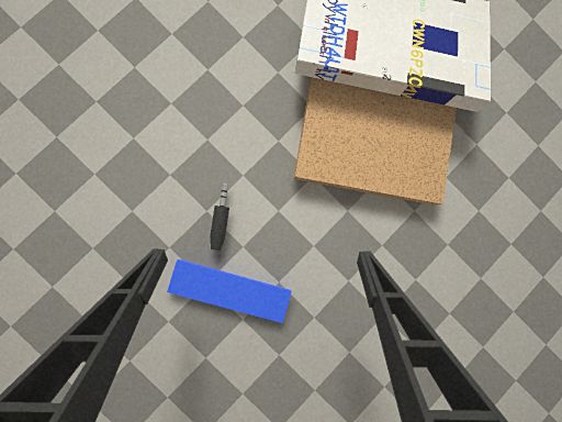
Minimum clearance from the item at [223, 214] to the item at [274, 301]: 1.2 cm
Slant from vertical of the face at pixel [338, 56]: 80 deg
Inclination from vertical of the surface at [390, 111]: 90 deg
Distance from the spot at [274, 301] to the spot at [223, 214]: 6.0 cm
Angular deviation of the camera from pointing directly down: 5 deg
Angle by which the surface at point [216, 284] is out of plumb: 90 deg
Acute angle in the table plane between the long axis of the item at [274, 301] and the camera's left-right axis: 16 deg
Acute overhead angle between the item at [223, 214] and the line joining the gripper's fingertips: 83 deg
